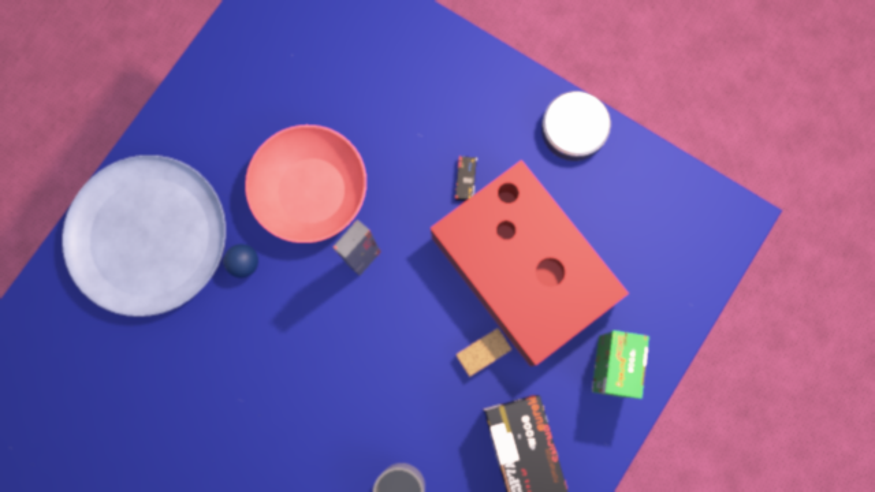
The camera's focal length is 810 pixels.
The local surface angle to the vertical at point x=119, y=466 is 90°.
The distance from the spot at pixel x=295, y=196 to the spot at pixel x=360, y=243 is 19 cm.
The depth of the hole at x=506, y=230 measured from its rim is 3 cm.
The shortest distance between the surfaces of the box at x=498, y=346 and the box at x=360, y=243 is 16 cm.
